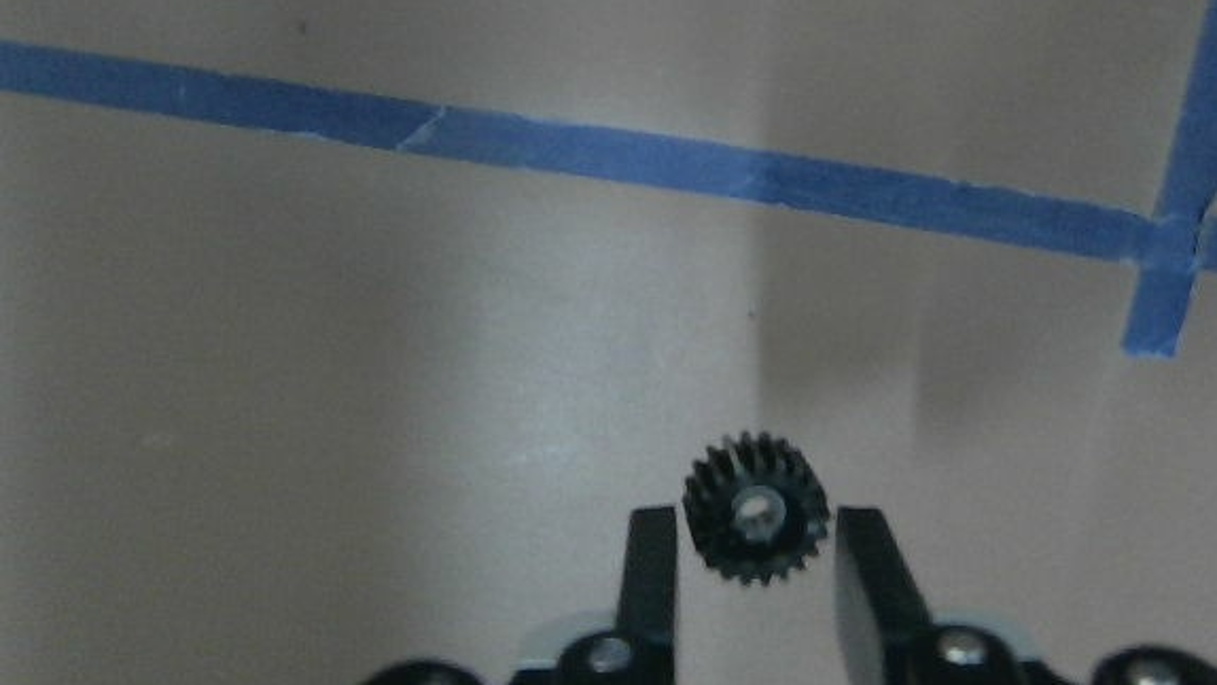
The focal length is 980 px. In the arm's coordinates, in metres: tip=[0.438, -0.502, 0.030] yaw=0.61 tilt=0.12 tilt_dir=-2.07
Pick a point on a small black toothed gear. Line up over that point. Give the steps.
Small black toothed gear: pixel (755, 505)
Spot straight below the gripper: (757, 576)
Gap right in the picture ≈ -0.001 m
Gap up in the picture ≈ 0.011 m
Picture right, in the arm's axes = (cos(yaw), sin(yaw)) = (cos(0.61), sin(0.61)) = (0.820, 0.573)
Picture up, in the arm's axes = (-sin(yaw), cos(yaw)) = (-0.573, 0.820)
Move = gap right × picture right + gap up × picture up = -0.001 × (0.820, 0.573) + 0.011 × (-0.573, 0.820) = (-0.007, 0.008) m
Goal = tip + move = (0.438, -0.502) + (-0.007, 0.008) = (0.431, -0.494) m
Length of the move = √((-0.007)² + 0.008²) = 0.011 m
Lined up before the move (within 0.02 m)? 0.011 < 0.02, so yes
